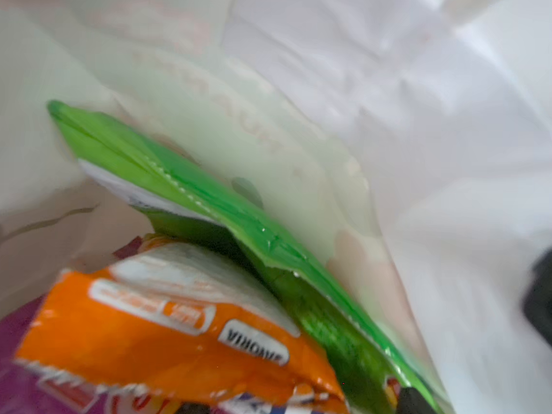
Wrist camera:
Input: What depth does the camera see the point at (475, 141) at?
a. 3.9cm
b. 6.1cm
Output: b. 6.1cm
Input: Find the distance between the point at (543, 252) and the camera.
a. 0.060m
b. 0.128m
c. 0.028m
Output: a. 0.060m
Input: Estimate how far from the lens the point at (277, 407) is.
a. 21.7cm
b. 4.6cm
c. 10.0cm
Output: c. 10.0cm
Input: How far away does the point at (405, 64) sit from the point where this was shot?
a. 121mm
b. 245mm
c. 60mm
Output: c. 60mm
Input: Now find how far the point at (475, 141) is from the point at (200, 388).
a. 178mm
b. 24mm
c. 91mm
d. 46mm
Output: c. 91mm
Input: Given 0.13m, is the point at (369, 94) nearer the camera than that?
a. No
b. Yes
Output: b. Yes
